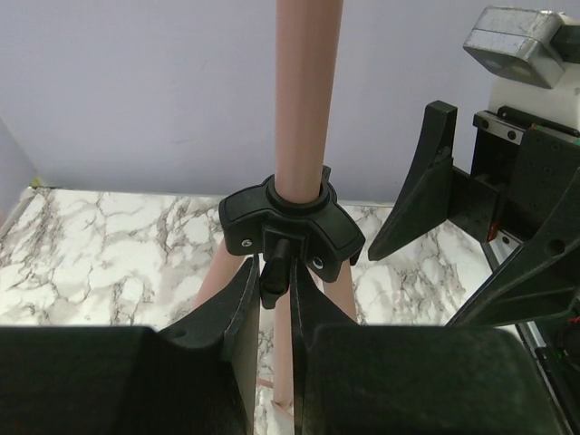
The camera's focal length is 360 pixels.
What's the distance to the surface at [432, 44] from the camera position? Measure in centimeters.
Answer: Roughly 45.1 cm.
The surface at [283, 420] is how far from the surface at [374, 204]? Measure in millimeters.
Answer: Roughly 364 mm in a straight line.
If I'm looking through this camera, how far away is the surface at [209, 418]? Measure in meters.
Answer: I'd say 0.063 m.
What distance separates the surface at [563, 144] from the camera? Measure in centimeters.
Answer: The depth is 18.6 cm.
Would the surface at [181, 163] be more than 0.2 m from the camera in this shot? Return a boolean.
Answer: true
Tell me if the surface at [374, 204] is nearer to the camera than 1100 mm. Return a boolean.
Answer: true
